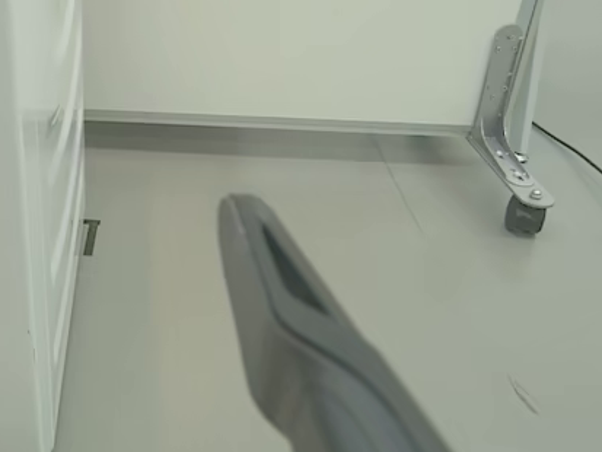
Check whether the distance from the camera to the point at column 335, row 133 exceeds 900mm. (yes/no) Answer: yes
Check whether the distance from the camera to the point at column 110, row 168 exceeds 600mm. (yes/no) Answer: yes
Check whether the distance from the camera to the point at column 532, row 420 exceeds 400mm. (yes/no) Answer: yes
